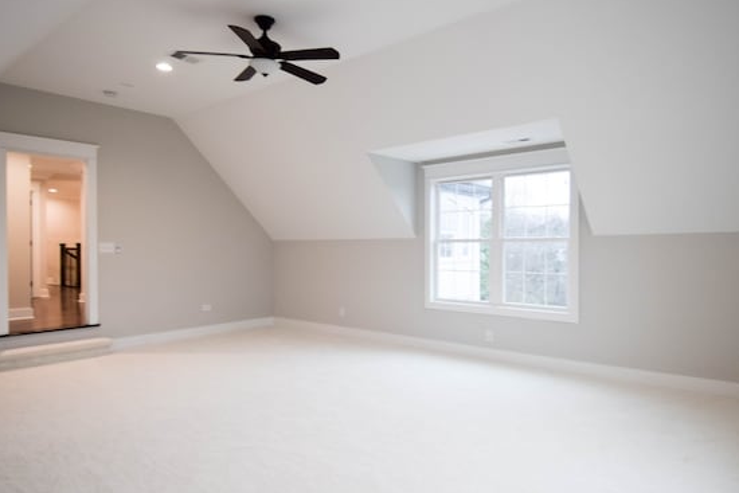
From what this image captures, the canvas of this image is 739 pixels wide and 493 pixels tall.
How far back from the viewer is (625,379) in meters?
4.27

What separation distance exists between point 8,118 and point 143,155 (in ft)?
4.50

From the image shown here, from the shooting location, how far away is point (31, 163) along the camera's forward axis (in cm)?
770

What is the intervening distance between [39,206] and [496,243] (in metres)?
9.14

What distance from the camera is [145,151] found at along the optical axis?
6.16 meters

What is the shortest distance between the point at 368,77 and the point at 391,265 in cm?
256

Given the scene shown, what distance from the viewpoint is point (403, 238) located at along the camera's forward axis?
238 inches

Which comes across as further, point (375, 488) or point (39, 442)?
point (39, 442)

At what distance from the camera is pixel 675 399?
3747 millimetres

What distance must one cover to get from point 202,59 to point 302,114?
3.82ft

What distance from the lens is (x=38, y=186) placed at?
31.8 feet

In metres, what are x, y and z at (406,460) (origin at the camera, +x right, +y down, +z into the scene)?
(0.22, 1.24, 2.78)

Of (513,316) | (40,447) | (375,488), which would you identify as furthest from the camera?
(513,316)

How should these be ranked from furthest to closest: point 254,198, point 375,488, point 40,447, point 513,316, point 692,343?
1. point 254,198
2. point 513,316
3. point 692,343
4. point 40,447
5. point 375,488

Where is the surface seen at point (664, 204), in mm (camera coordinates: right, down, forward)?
(2459, -345, 3973)

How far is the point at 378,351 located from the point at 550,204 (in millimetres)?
2506

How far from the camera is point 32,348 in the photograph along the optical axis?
5075 mm

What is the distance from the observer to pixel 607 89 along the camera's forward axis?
344 cm

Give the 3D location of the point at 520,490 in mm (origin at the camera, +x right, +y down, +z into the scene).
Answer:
(767, 1241, 2408)

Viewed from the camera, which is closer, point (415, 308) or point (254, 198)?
point (415, 308)

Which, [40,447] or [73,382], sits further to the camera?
[73,382]

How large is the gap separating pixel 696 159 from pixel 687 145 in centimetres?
15

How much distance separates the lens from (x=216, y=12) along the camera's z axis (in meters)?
3.47
